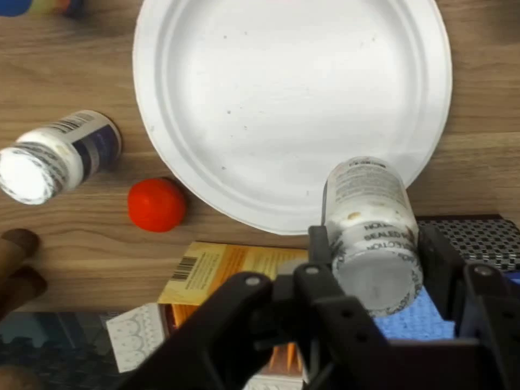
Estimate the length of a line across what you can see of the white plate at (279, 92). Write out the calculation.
Real span ≈ 21.9 cm
Opposite edges: (142, 117), (447, 117)
Apparent span = 447 − 142 = 305 px
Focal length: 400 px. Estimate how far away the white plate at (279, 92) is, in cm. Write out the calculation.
Distance from the camera = focal length × real span ÷ apparent span = 400 × 21.9 ÷ 305 = 28.7 cm
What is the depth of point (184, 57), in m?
0.276
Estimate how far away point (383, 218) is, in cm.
16.5
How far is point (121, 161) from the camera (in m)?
0.335
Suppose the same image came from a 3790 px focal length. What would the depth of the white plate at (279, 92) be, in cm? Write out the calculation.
Distance from the camera = focal length × real span ÷ apparent span = 3790 × 21.9 ÷ 305 = 272.1 cm
